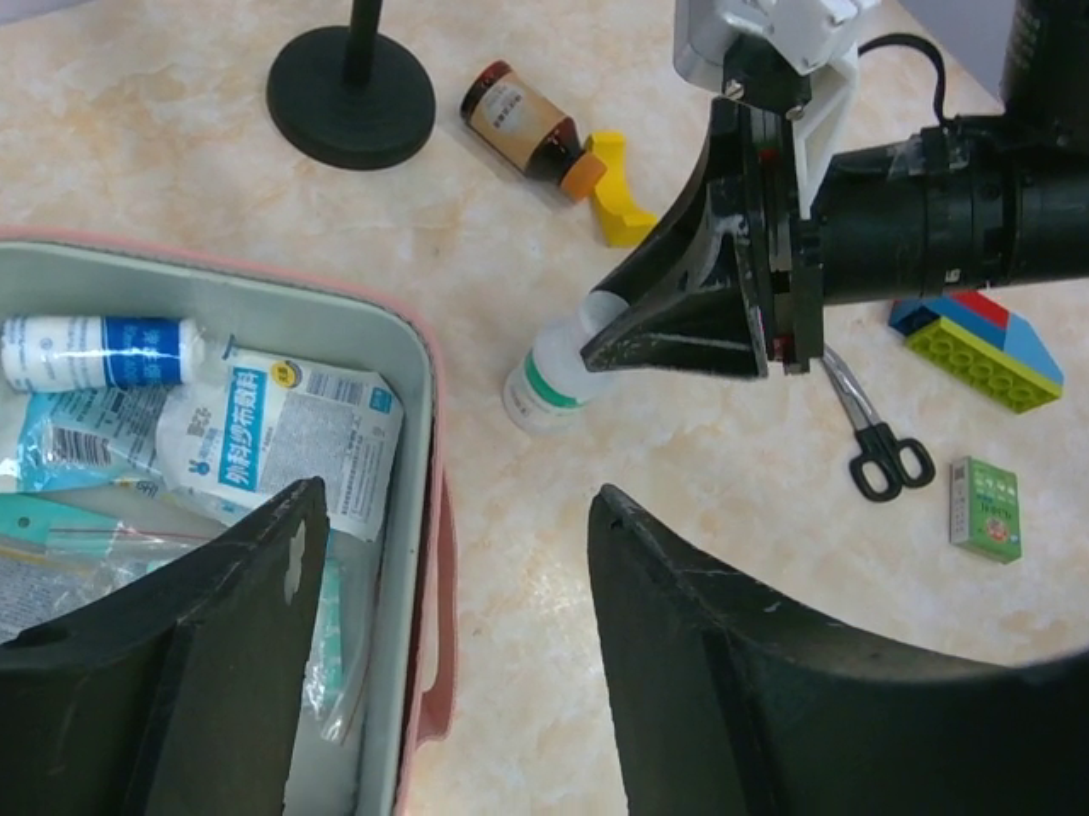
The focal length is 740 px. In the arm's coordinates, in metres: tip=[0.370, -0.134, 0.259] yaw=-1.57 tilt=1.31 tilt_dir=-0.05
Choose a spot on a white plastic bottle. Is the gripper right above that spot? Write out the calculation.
White plastic bottle: at (552, 383)
Where the gripper would land: (361, 648)
Error right in the picture ~ 0.084 m
Error up in the picture ~ 0.122 m
Picture right, in the arm's axes = (cos(yaw), sin(yaw)) = (cos(-1.57), sin(-1.57)) = (0.001, -1.000)
Picture up, in the arm's axes = (-sin(yaw), cos(yaw)) = (1.000, 0.001)
Move = error right * picture right + error up * picture up = 0.084 * (0.001, -1.000) + 0.122 * (1.000, 0.001) = (0.122, -0.084) m
New position = tip + move = (0.370, -0.134) + (0.122, -0.084) = (0.492, -0.218) m
Length of the move = sqrt(0.122**2 + (-0.084)**2) = 0.148 m
Lined up (within 0.02 m)? 0.148 >= 0.02, so no
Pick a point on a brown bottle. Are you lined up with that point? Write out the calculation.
Brown bottle: at (506, 109)
Where the gripper would land: (361, 648)
Error right in the picture ~ 0.070 m
Error up in the picture ~ 0.322 m
Picture right, in the arm's axes = (cos(yaw), sin(yaw)) = (cos(-1.57), sin(-1.57)) = (0.001, -1.000)
Picture up, in the arm's axes = (-sin(yaw), cos(yaw)) = (1.000, 0.001)
Move = error right * picture right + error up * picture up = 0.070 * (0.001, -1.000) + 0.322 * (1.000, 0.001) = (0.322, -0.070) m
New position = tip + move = (0.370, -0.134) + (0.322, -0.070) = (0.692, -0.204) m
Length of the move = sqrt(0.322**2 + (-0.070)**2) = 0.330 m
Lined up (within 0.02 m)? 0.330 >= 0.02, so no
